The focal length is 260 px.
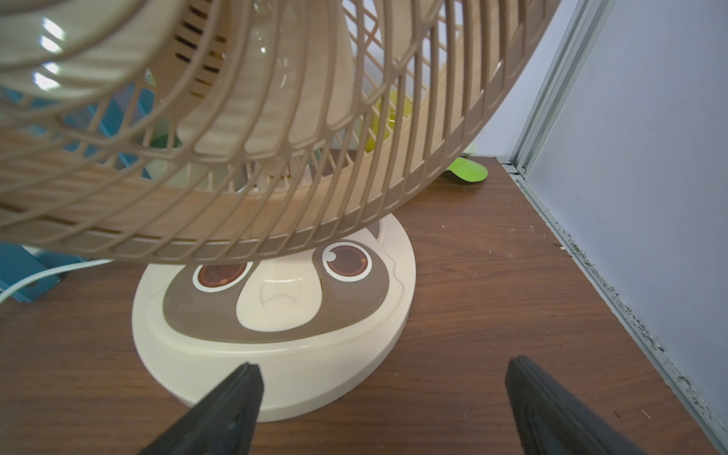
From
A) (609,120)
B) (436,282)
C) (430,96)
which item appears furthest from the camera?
(609,120)

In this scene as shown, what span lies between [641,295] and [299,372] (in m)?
0.351

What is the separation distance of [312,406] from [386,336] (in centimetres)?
6.1

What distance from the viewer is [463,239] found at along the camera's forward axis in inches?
11.35

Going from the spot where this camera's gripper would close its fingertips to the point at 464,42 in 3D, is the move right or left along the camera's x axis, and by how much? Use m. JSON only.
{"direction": "right", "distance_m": 0.033}

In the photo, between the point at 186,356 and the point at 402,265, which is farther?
the point at 402,265

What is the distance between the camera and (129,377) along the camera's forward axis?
173mm

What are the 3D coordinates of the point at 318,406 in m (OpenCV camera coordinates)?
(-0.032, 0.104, 0.160)

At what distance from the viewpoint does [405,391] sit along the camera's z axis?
0.175 metres

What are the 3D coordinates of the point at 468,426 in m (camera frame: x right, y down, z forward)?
(0.063, 0.118, 0.163)

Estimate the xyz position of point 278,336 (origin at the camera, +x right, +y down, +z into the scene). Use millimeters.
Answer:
(-58, 64, 161)

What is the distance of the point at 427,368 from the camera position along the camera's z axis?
0.187 meters

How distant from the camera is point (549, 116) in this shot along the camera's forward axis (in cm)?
38.7

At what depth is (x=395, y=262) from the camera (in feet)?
0.714

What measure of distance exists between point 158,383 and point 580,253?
1.470 feet

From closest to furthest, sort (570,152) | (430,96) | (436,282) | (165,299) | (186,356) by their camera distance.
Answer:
(430,96)
(186,356)
(165,299)
(436,282)
(570,152)

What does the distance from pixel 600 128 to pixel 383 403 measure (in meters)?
0.388

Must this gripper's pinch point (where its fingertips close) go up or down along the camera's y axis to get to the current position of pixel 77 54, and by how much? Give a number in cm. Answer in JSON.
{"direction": "up", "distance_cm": 8.8}

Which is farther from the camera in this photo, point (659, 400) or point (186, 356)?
point (659, 400)

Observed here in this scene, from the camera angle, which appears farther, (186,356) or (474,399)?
(474,399)

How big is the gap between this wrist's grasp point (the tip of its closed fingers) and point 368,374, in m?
0.091

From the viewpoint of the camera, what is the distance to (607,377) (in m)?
0.191

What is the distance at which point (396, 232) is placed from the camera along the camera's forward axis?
24.4cm

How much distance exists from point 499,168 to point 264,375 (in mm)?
417

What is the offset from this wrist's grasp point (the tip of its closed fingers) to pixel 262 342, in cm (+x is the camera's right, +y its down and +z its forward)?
(-6.7, 1.5, 6.3)

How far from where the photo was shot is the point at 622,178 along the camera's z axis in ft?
0.959
